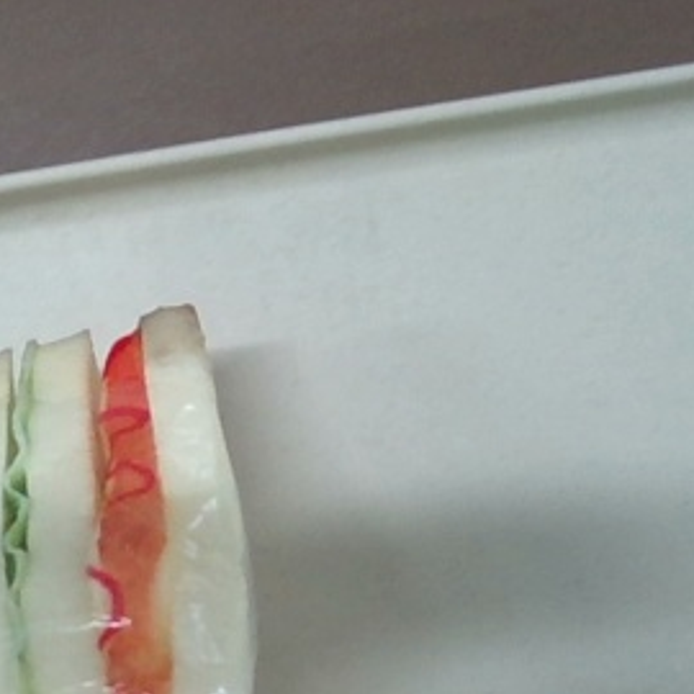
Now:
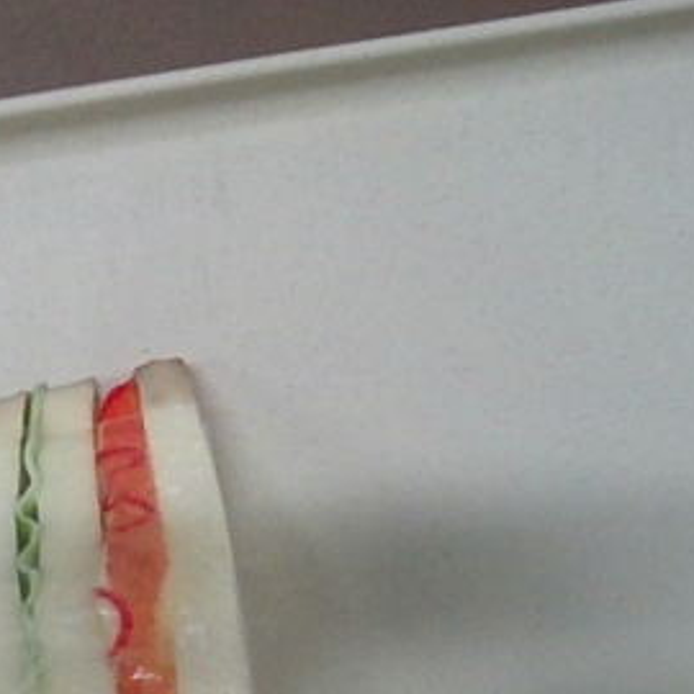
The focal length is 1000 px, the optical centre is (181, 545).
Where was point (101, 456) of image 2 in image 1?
moved
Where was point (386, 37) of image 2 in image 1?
[536, 84]
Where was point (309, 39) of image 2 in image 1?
[460, 87]
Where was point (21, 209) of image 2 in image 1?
[181, 248]
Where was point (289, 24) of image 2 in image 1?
[441, 72]
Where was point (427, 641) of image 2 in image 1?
[559, 663]
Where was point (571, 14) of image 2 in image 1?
out of view
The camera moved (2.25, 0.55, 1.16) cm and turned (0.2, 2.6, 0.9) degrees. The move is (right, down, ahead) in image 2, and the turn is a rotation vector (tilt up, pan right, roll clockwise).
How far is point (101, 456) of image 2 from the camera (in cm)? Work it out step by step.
Match in image 1: it moved, so can't triangulate
Estimated depth: about 17.6 cm
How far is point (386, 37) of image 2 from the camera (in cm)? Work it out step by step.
Match in image 1: (536, 84)
Lens distortion: small
Corrected for the turn = (536, 84) rotated by (-0.2, -2.6, -0.9) degrees = (478, 90)
Disparity in x = 478 - 386 = 92 px
Pixels from centre = 478 - 181 = 297 px
Depth = (focal length * move right - pixels from centre * move ahead) / disparity = (1000 * 2.25 - 297 * 1.16) / 92 = (2250 - 344.52) / 92 = 1905.48 / 92 = 20.7 cm
